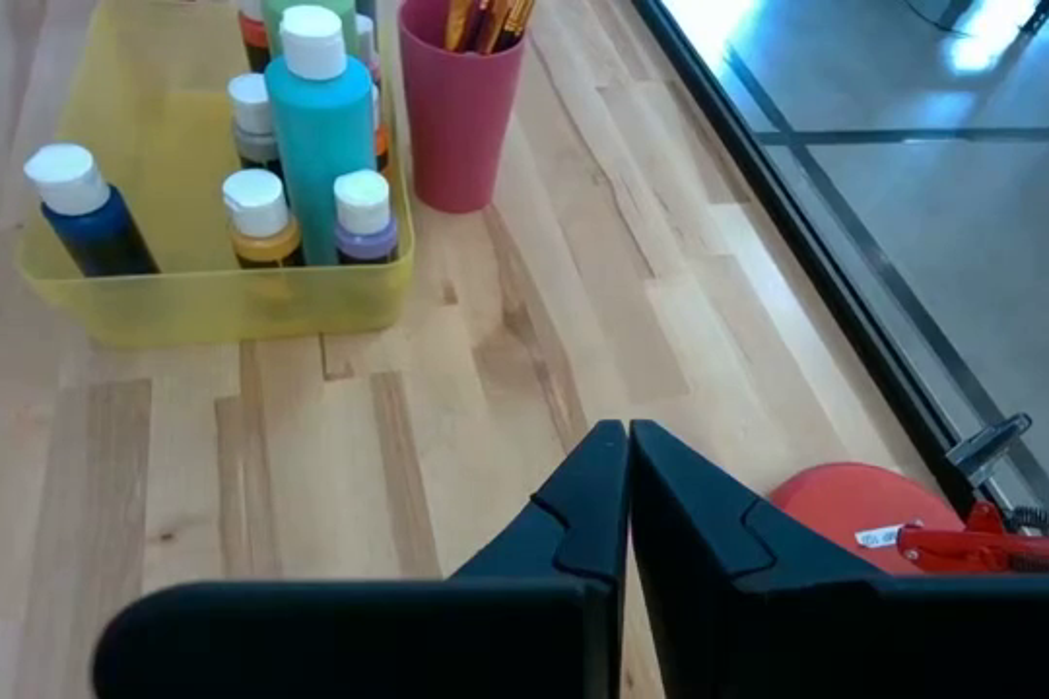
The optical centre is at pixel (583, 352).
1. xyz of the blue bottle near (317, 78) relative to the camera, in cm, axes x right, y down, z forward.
(-12.3, -12.4, 29.5)
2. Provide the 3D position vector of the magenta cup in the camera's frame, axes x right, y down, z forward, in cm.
(-7.0, -15.0, 36.7)
